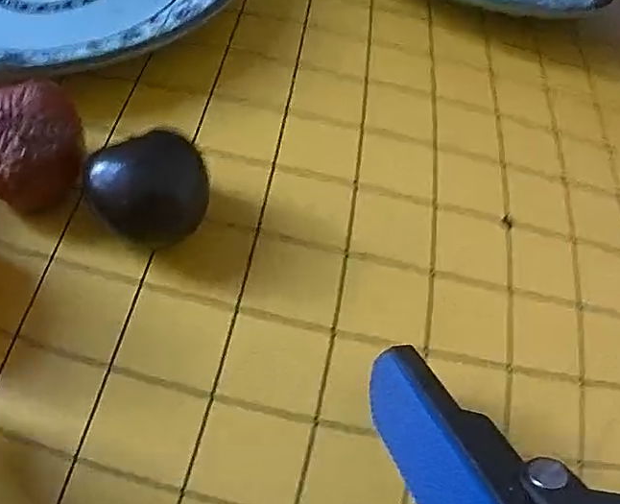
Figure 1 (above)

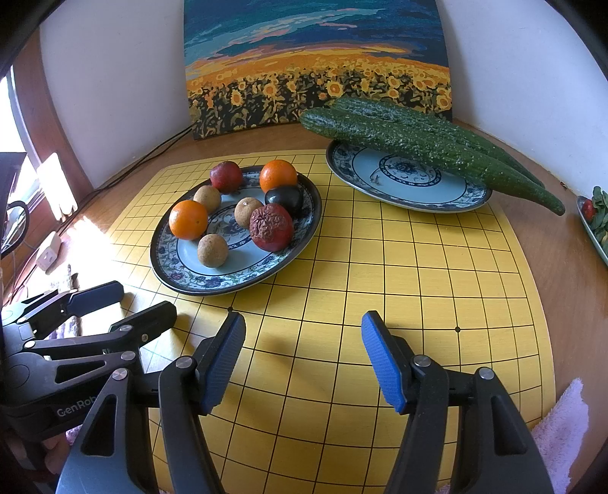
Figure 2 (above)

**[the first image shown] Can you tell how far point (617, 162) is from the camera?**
19.4 centimetres

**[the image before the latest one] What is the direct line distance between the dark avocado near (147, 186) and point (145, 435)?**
5.5 centimetres

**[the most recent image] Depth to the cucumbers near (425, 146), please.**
17.0 centimetres

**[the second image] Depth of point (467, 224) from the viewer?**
16.4 centimetres

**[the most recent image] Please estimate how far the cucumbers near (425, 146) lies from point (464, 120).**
34.3 centimetres

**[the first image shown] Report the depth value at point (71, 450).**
11.4 centimetres

